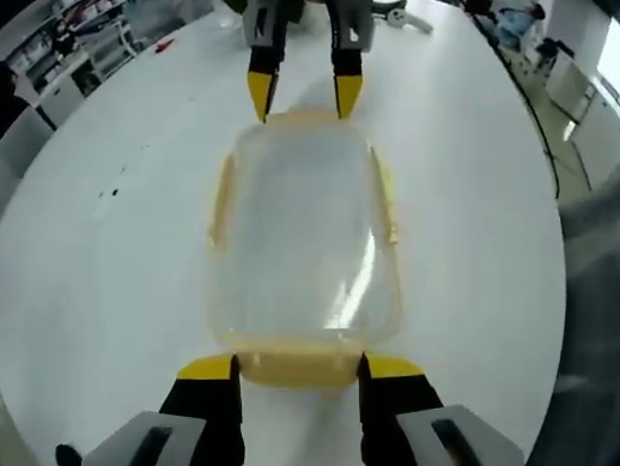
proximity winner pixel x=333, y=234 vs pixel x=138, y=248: pixel x=333, y=234
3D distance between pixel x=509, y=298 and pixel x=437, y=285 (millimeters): 87
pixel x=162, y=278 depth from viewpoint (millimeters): 211
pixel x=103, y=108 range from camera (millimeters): 416
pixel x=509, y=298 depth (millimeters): 185
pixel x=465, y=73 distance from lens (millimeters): 383
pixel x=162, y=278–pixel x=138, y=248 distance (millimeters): 53
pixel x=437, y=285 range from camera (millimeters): 198
